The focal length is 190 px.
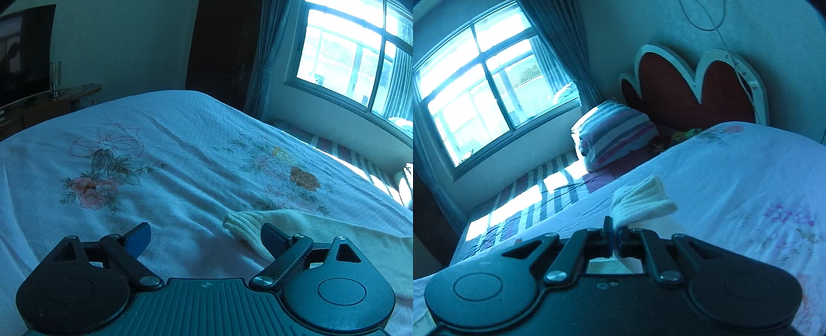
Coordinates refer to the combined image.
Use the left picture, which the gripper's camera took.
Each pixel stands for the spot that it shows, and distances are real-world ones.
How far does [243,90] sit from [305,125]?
71.2cm

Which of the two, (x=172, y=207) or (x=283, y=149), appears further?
(x=283, y=149)

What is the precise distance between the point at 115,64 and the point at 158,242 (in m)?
1.910

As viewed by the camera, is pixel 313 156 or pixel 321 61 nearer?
pixel 313 156

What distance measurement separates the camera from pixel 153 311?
48mm

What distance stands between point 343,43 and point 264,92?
1.011m

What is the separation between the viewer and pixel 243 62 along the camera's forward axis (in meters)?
1.660

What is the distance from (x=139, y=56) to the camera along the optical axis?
1.596 m

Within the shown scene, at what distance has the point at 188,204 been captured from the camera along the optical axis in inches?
8.86

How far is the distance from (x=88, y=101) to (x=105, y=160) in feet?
5.156

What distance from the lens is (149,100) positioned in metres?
0.423

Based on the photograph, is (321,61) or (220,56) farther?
(220,56)

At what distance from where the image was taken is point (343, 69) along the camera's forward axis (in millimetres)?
1252

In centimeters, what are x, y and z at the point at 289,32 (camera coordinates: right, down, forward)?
(76.5, -136.1, 127.3)

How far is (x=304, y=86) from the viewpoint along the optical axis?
4.905 feet

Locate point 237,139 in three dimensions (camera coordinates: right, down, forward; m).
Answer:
(0.058, -0.076, 0.361)

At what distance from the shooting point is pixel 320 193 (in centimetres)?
25.5
